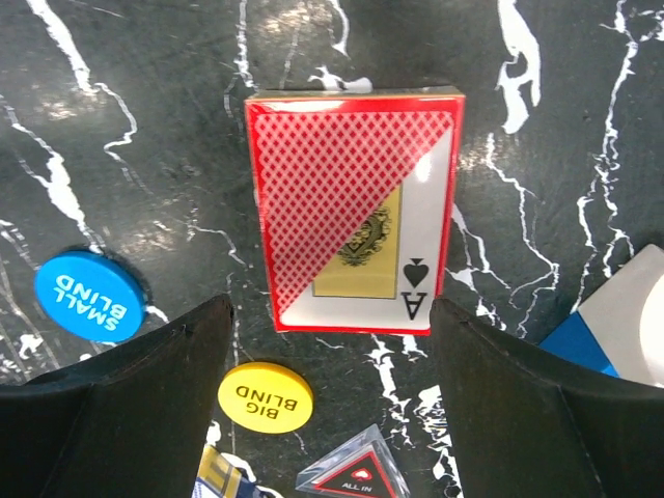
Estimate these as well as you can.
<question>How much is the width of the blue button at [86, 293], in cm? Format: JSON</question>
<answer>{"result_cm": 5.0}</answer>
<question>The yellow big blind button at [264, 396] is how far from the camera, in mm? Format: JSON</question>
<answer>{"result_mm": 211}</answer>
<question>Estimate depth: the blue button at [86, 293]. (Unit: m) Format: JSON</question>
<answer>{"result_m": 0.185}</answer>
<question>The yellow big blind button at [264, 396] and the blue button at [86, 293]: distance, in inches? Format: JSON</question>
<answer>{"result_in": 3.9}</answer>
